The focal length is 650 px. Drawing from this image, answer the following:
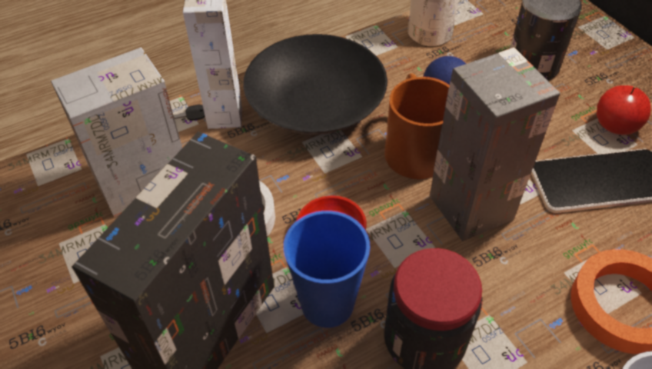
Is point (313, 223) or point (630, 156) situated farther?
point (630, 156)

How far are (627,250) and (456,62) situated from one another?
305mm

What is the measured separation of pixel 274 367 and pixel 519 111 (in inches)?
13.31

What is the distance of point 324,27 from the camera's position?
2.16 metres

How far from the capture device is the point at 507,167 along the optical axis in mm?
653

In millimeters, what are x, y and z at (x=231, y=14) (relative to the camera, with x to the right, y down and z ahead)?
(-320, -575, 2207)

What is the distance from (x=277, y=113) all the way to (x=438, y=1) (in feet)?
0.88

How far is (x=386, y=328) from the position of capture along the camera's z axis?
630 mm

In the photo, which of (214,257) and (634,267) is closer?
(214,257)

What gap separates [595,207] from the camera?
756 millimetres

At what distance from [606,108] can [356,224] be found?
39.3 centimetres

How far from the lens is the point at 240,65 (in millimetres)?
2043

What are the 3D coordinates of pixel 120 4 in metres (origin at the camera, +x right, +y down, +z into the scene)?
(-0.711, -0.621, 2.249)

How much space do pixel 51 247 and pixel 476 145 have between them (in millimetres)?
479

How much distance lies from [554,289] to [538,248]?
0.05 m

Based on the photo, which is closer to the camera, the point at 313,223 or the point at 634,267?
the point at 313,223

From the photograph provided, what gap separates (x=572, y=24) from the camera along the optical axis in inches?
32.45

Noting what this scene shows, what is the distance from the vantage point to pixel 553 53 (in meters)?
0.85

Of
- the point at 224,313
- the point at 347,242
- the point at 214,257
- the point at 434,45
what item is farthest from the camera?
the point at 434,45

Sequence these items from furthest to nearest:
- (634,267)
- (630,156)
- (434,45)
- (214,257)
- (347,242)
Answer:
(434,45)
(630,156)
(634,267)
(347,242)
(214,257)

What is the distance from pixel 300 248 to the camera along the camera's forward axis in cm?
63.8

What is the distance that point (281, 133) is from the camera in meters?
0.84

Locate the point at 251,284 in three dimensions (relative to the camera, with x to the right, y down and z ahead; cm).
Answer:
(-7.2, 9.7, 63.3)
